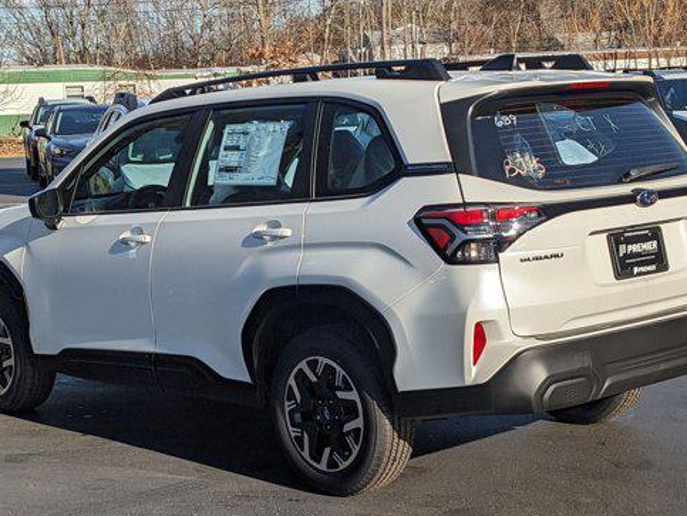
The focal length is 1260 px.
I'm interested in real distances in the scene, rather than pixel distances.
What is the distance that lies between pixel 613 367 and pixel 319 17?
7244 centimetres

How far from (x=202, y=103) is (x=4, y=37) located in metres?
77.5

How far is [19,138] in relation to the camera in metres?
57.0

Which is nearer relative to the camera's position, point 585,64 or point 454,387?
point 454,387

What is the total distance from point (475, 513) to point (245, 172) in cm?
192

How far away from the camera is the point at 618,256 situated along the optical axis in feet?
17.2

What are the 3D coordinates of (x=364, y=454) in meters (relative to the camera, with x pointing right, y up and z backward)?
(0.09, -0.83, -5.32)

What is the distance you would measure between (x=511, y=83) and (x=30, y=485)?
288 cm

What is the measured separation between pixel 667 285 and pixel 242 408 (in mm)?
2855

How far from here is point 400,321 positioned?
5.06 meters

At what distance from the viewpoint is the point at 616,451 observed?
6020mm

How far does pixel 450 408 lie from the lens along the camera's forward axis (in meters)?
5.03

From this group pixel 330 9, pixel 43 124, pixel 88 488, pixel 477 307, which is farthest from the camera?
pixel 330 9

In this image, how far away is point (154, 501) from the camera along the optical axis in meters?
5.54

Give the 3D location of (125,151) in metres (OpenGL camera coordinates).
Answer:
(-1.15, 0.56, -6.65)

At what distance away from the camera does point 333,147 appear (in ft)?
18.3

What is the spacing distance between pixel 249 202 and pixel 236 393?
0.89 meters

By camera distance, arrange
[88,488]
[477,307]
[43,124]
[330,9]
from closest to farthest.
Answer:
[477,307] < [88,488] < [43,124] < [330,9]

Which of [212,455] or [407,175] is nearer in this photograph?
[407,175]

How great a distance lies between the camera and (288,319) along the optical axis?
18.5ft

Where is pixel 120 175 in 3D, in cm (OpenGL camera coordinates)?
(-118, 43, -662)

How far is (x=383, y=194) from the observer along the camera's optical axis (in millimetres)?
5233
